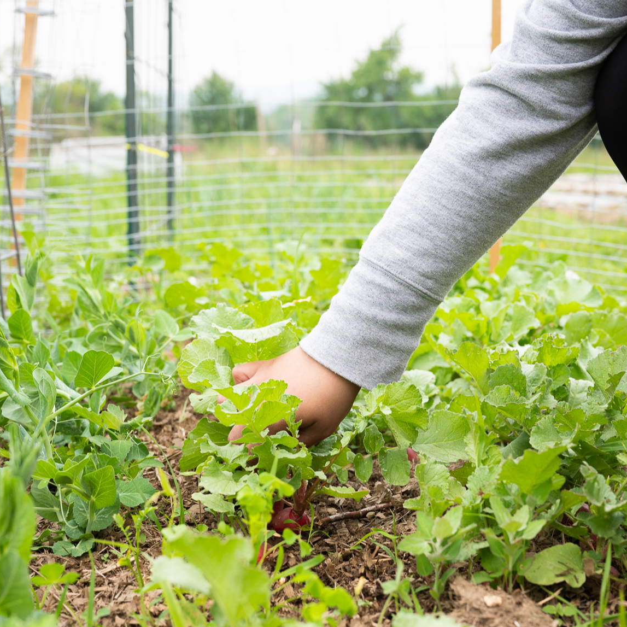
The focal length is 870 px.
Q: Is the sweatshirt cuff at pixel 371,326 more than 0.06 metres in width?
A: yep
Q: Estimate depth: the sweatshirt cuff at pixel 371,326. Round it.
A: 0.62 metres
